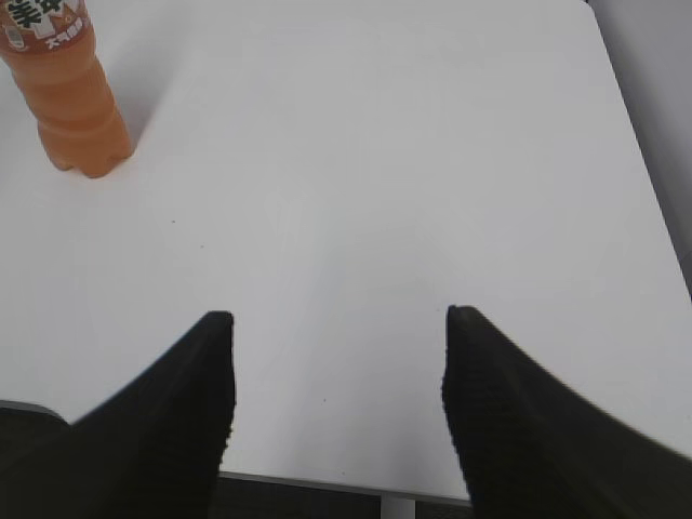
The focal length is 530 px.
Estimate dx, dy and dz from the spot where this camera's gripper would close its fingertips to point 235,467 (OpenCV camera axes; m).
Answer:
(-0.064, 0.105, 0.184)

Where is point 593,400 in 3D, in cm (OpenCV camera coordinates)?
(15.9, 10.5, 34.8)

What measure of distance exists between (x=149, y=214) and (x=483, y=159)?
285 mm

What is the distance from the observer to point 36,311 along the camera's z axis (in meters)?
0.350

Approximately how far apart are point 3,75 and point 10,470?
1.728 feet

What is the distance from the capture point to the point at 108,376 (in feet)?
1.079

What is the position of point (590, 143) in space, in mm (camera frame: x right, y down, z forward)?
(226, -90, 499)

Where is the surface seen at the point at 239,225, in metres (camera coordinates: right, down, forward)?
(-0.084, -0.011, 0.406)

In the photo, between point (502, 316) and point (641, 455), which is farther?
point (502, 316)

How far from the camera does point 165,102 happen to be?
18.95 inches

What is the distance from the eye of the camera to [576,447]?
0.228 ft

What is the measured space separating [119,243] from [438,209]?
24.6cm

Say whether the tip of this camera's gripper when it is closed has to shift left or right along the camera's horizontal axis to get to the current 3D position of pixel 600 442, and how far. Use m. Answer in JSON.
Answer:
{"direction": "right", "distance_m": 0.034}

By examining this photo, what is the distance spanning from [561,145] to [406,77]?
16.4 centimetres

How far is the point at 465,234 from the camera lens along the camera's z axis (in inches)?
16.57

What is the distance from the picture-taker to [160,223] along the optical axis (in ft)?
1.315

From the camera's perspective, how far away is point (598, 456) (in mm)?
67

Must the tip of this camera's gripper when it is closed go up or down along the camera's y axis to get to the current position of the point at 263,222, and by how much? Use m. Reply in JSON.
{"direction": "up", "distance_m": 0.039}

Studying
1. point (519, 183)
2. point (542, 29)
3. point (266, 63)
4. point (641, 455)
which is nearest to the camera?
point (641, 455)

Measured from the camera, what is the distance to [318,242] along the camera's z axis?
0.403 m

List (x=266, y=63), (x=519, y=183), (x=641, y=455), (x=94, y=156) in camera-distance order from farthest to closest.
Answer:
(x=266, y=63) → (x=519, y=183) → (x=94, y=156) → (x=641, y=455)

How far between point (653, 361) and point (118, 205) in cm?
40.3

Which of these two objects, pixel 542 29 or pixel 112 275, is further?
pixel 542 29

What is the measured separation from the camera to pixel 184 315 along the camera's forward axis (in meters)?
0.358

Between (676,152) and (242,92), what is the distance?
40.9 cm

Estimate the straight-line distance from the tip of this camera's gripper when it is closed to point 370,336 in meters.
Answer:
0.244
